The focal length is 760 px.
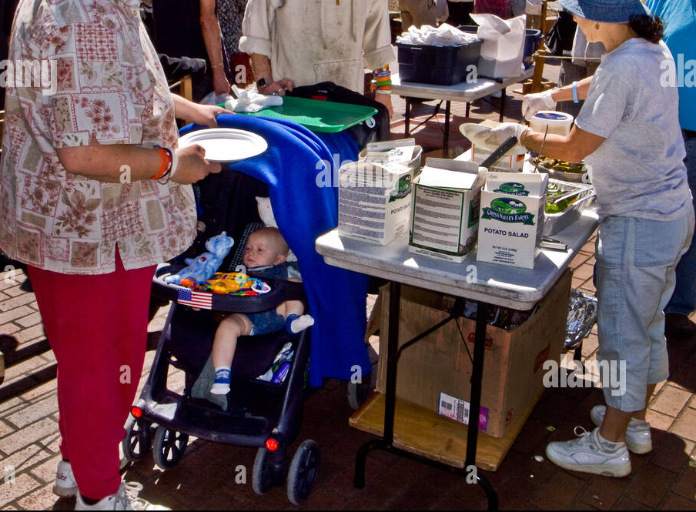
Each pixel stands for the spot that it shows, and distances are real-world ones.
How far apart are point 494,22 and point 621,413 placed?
3.53m

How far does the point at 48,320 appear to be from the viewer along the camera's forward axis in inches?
97.2

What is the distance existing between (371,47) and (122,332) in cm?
235

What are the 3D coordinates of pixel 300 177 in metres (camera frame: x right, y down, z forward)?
(-0.18, -0.30, 2.85)

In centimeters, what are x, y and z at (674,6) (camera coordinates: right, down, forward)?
(166, -127, 376)

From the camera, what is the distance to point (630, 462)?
3.20m

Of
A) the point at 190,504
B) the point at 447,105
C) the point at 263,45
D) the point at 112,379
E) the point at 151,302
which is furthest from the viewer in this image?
the point at 447,105

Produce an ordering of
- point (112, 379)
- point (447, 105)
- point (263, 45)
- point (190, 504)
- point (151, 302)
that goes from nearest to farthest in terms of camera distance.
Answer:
point (112, 379) < point (190, 504) < point (263, 45) < point (151, 302) < point (447, 105)

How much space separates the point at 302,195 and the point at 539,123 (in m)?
0.92

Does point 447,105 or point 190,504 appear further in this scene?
point 447,105

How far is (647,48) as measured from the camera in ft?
8.47

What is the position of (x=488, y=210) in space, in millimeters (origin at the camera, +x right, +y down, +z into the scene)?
(473, -153, 2543)

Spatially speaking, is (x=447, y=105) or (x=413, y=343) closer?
(x=413, y=343)

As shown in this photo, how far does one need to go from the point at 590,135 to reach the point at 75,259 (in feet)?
5.72

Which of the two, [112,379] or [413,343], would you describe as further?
[413,343]

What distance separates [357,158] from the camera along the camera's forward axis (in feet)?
11.1

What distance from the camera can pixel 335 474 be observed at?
10.4 ft

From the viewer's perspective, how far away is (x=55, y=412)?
3544 millimetres

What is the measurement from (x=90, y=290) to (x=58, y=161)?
16.0 inches

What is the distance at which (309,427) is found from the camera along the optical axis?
349 cm

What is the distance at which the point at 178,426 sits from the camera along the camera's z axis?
290 centimetres

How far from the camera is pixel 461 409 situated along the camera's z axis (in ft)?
10.4

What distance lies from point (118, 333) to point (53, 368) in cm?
159
